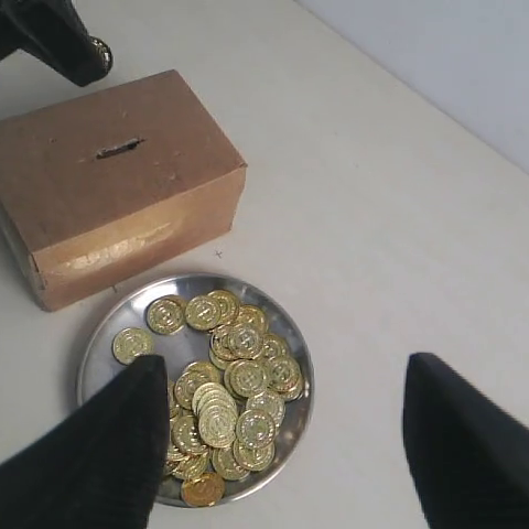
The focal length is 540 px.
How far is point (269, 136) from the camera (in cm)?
65.3
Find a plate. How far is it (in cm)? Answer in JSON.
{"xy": [98, 362], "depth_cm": 46.9}
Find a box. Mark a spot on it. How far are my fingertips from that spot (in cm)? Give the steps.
Where the fingertips would meet: pixel (289, 395), depth ~ 12.0 cm
Box: pixel (107, 198), depth ~ 43.9 cm
Forward = object depth - fingertip depth = 43.9 - 12.0 = 31.9 cm
Right of the fingertips ~ -14.3 cm
Down from the fingertips ~ -6.9 cm
Total distance = sqrt(forward**2 + right**2 + down**2) = sqrt(31.9**2 + (-14.3)**2 + (-6.9)**2) = 35.6 cm
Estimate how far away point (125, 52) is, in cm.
67.9
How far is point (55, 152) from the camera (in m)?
0.45
